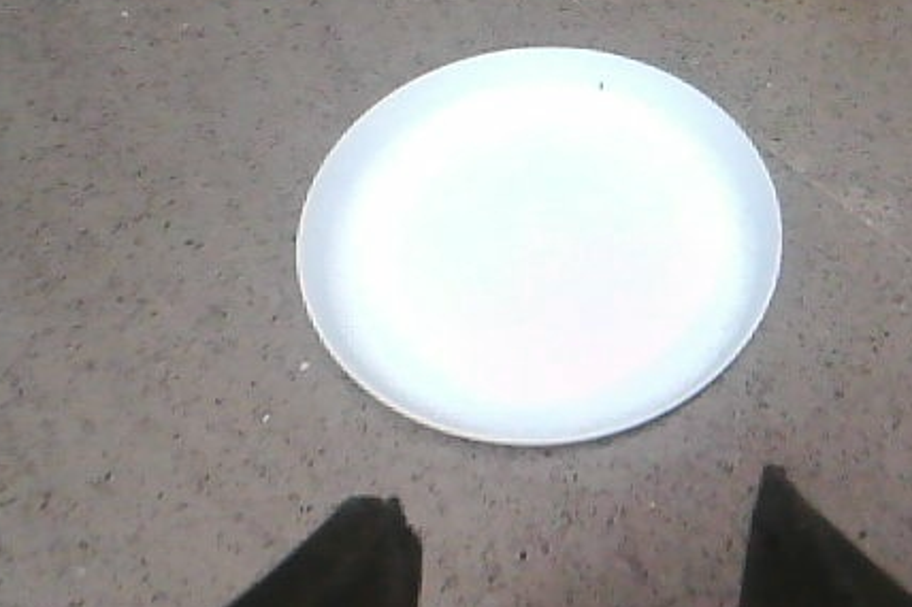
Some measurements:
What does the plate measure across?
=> 18.2 centimetres
